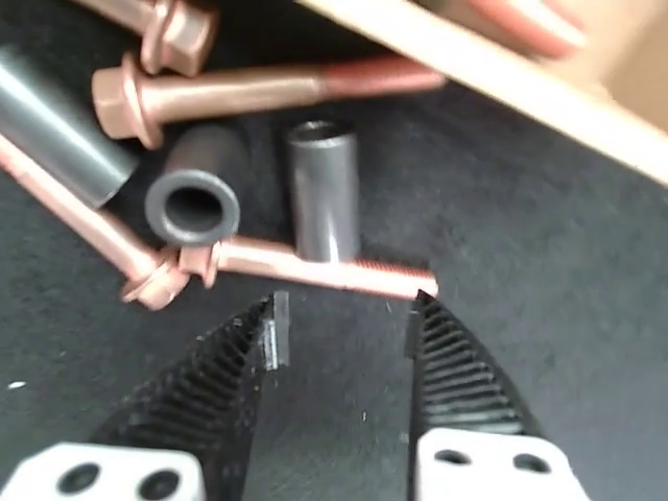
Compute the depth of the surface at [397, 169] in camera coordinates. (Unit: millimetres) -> About 138 millimetres
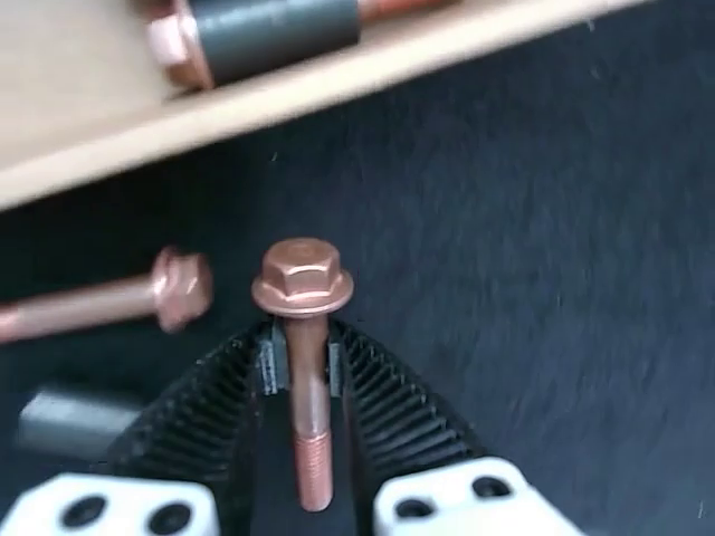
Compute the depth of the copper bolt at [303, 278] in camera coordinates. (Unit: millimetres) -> About 114 millimetres
